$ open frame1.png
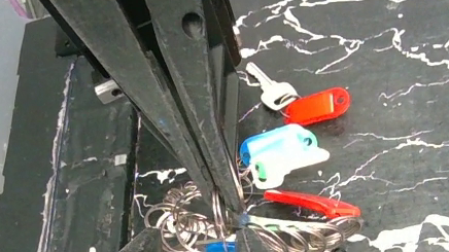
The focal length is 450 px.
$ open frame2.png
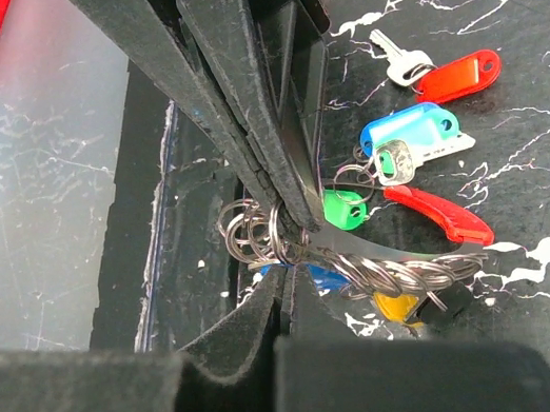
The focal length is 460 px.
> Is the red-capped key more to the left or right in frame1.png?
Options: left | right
right
